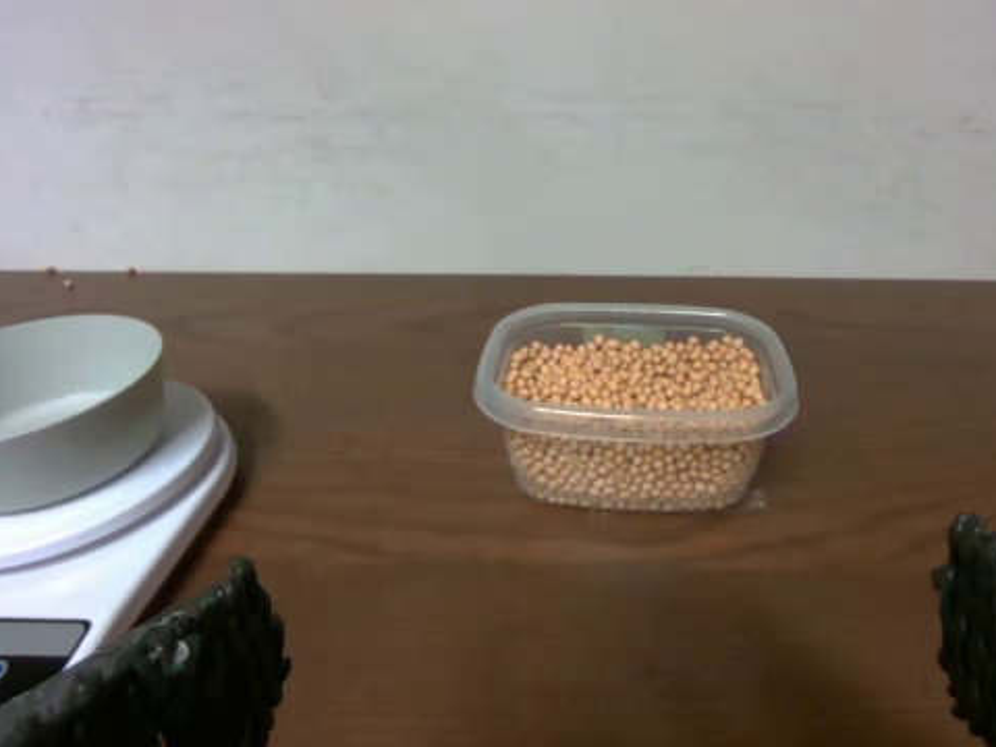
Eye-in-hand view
If a printed copy of the photo were rotated by 180 degrees once, where would the white scale at (46, 573) be, left or right?

Right

Placing a thin print of this photo face down on a lightbox and looking down through the paper, which side would the bowl at (46, 386) appear on: right or left?

Right

Would cropping away the left half of this picture keep the bowl at (46, 386) in view?

No

